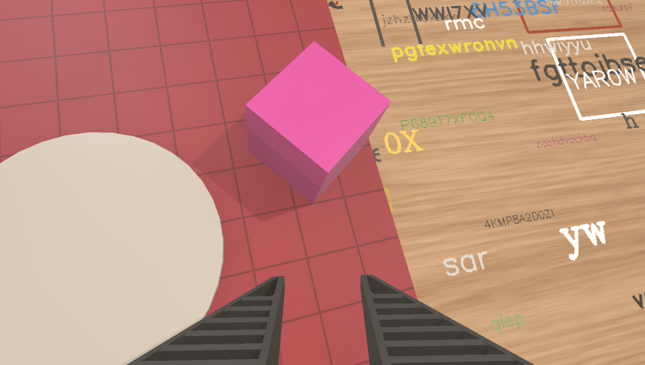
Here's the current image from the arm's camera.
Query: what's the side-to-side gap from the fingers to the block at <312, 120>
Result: Left 0.3 cm
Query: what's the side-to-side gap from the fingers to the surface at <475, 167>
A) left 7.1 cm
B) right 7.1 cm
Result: B
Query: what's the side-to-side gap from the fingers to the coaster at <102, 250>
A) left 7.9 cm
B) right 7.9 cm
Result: A
